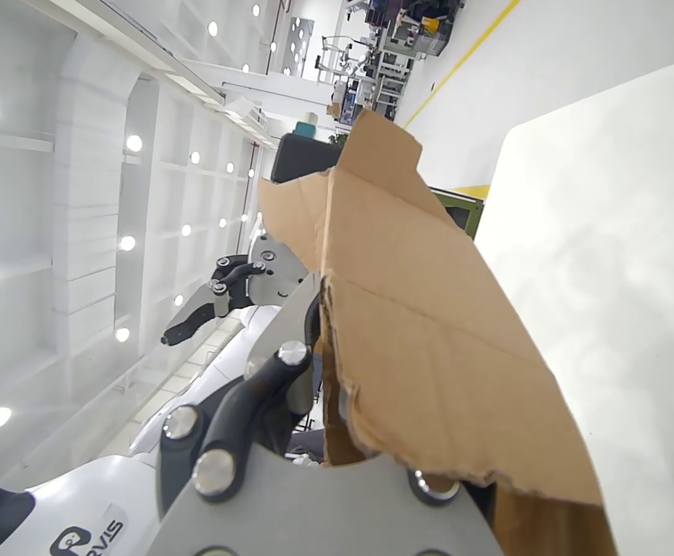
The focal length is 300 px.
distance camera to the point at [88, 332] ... 4445 millimeters.
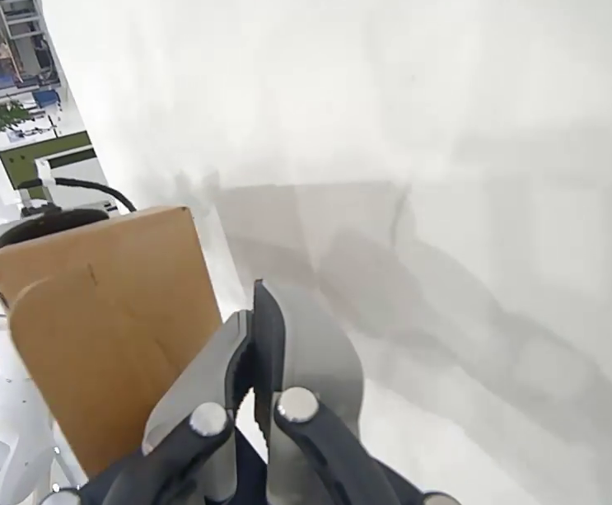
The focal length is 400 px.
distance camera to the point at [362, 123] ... 120 millimeters.
